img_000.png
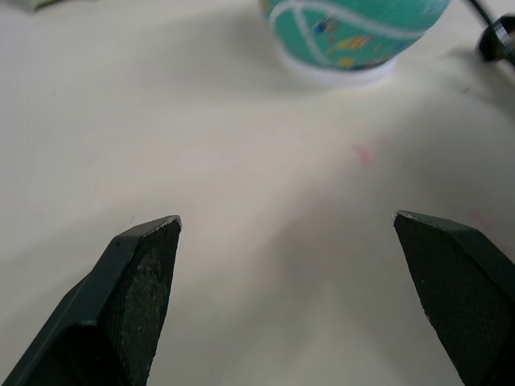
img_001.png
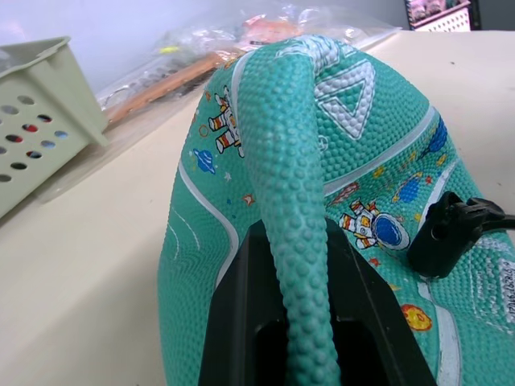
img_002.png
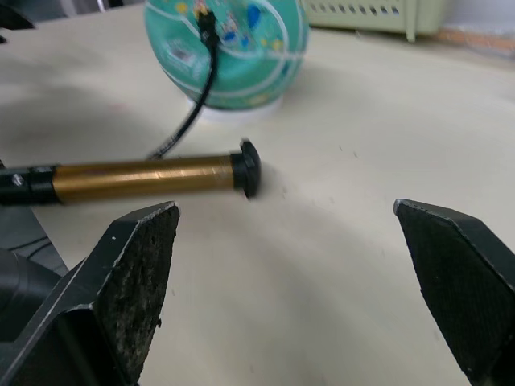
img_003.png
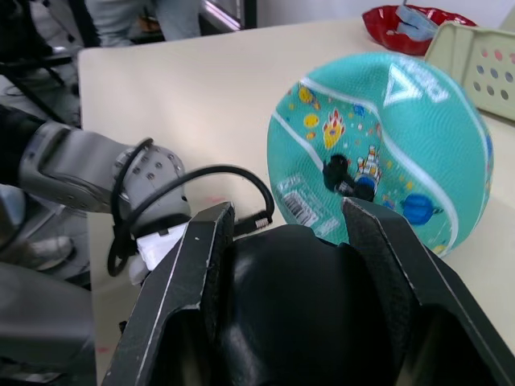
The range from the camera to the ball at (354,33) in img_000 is 226 mm.
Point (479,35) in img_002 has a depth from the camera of 489 mm.
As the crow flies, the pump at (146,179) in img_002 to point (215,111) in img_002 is 136 mm.
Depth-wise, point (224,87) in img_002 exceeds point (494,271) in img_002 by 237 mm.
